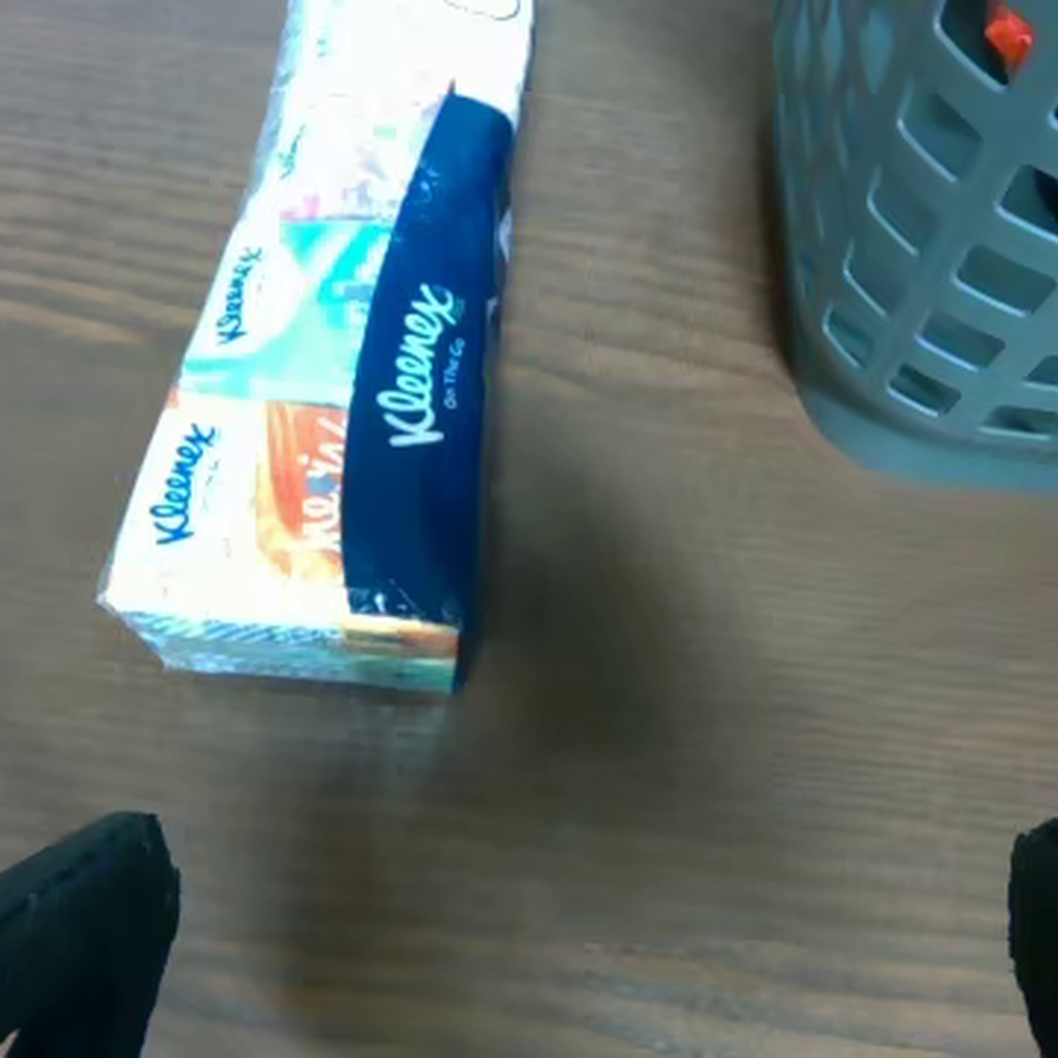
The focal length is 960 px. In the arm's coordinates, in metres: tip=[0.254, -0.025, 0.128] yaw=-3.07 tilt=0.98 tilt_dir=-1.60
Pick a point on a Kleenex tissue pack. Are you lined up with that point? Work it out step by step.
Kleenex tissue pack: pixel (295, 559)
Spot straight below the gripper: (492, 981)
Error right in the image ~ -0.049 m
Error up in the image ~ 0.076 m
Image right, in the arm's axes = (cos(yaw), sin(yaw)) = (cos(-3.07), sin(-3.07)) = (-0.997, -0.072)
Image up, in the arm's axes = (-sin(yaw), cos(yaw)) = (0.072, -0.997)
Move = error right * image right + error up * image up = -0.049 * (-0.997, -0.072) + 0.076 * (0.072, -0.997) = (0.054, -0.072) m
New position = tip + move = (0.254, -0.025) + (0.054, -0.072) = (0.308, -0.097) m
Length of the move = sqrt(0.054**2 + (-0.072)**2) = 0.090 m
Lined up (within 0.02 m)? 0.090 >= 0.02, so no
